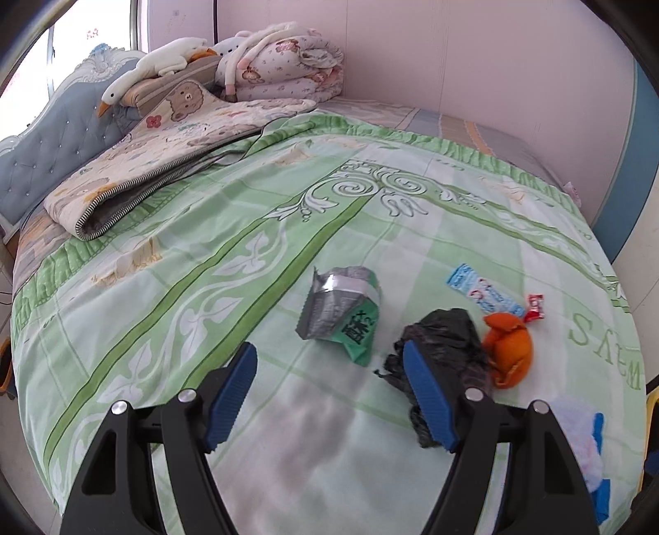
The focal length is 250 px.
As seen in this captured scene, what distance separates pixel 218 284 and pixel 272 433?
144mm

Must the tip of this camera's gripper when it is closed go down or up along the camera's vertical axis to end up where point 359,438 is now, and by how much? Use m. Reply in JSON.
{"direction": "down", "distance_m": 0.066}

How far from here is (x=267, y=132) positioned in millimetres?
549

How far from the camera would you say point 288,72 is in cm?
86.3

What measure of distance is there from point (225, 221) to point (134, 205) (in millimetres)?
234

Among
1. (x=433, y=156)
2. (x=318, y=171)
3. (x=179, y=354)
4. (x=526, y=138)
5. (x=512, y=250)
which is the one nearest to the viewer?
(x=179, y=354)

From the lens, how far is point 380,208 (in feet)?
1.05

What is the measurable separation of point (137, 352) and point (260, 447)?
0.14m

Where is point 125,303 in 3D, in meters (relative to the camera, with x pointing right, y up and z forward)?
(-0.211, -0.024, 0.197)

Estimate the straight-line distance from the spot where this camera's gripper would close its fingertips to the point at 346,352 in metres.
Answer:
0.06

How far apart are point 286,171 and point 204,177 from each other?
156mm

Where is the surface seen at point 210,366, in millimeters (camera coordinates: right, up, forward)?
(-90, -65, 168)

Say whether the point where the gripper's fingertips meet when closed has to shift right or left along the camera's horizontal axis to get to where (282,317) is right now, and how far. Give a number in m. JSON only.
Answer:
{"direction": "left", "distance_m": 0.038}

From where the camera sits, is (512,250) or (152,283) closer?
(152,283)

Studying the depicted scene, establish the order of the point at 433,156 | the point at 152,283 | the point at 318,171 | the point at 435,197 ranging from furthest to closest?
the point at 433,156 > the point at 318,171 > the point at 435,197 > the point at 152,283

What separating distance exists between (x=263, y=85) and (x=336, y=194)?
1.08 m

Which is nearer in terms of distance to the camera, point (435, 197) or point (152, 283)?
point (152, 283)

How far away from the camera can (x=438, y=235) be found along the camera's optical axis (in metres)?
0.28

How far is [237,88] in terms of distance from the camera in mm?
981

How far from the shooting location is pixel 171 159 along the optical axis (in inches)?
15.44

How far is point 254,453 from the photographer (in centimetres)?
12.7

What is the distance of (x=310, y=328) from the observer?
159 mm

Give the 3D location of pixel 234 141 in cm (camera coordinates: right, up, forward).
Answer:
(-23.1, 33.8, 51.7)

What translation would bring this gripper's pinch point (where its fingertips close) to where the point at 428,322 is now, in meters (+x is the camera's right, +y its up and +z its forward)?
(0.059, 0.010, 0.011)

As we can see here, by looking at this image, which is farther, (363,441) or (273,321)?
(273,321)

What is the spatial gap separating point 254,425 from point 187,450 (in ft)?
0.34

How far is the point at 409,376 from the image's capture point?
0.343ft
